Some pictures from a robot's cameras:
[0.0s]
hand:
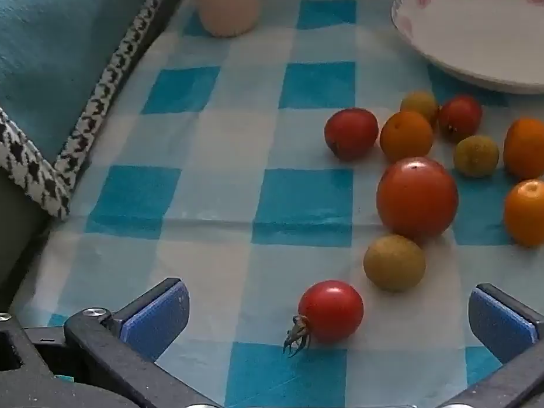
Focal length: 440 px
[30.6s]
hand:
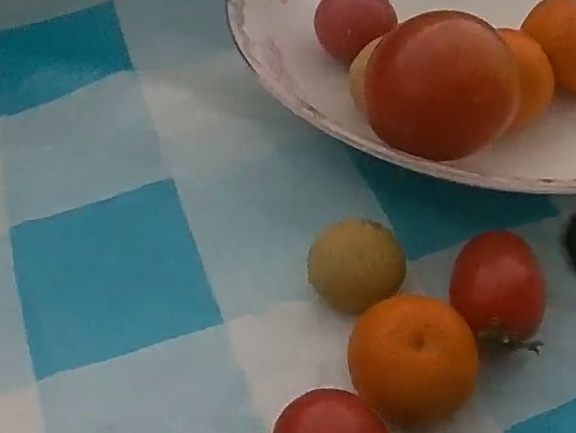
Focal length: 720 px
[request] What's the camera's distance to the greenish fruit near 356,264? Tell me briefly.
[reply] Along the camera's viewing axis, the greenish fruit near 356,264 is 184 millimeters out.
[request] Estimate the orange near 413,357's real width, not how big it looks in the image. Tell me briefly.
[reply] The physical width of the orange near 413,357 comes out to 31 millimeters.
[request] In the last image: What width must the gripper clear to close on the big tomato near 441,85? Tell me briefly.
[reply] To grasp the big tomato near 441,85, the gripper must open about 40 millimeters.
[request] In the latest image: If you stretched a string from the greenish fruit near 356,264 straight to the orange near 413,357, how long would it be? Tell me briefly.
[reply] Going straight from the greenish fruit near 356,264 to the orange near 413,357 covers 34 millimeters.
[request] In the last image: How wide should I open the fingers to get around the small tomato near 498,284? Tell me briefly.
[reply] For the small tomato near 498,284, the width is 26 millimeters.
